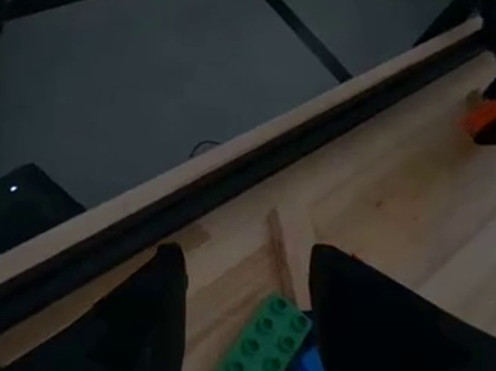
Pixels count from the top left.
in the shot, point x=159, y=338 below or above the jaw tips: below
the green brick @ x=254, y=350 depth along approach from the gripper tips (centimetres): 13.8
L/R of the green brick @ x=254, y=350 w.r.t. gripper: right
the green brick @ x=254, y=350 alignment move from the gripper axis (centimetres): right by 1.6, down by 13.0
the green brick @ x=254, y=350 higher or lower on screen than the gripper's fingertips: lower
